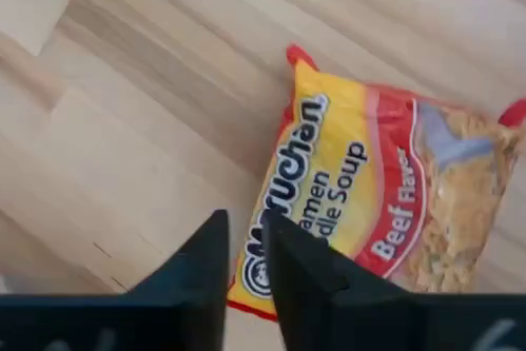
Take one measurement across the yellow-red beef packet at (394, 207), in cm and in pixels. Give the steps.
Real size: about 9.9 cm
Edge pixels: (266, 176), (489, 230)
Apparent size = sqrt((489 - 266)^2 + (230 - 176)^2) = 229 px
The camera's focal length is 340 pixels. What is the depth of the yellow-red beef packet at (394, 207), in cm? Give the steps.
Depth = focal length * real size / apparent size = 340 * 9.9 / 229 = 14.7 cm
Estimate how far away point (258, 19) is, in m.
0.18
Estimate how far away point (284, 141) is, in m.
0.15
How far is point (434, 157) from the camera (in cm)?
14.2
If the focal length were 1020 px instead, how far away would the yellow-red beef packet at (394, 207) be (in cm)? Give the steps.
Depth = focal length * real size / apparent size = 1020 * 9.9 / 229 = 44.1 cm
